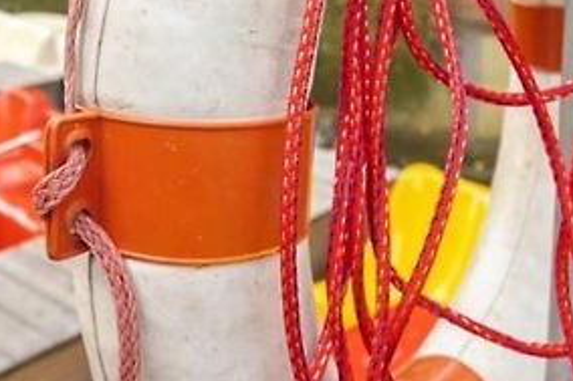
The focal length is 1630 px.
Operator: What distance separates the plastic clip on strap @ 176,186 from the camera in cm?
Robot: 83.7 centimetres
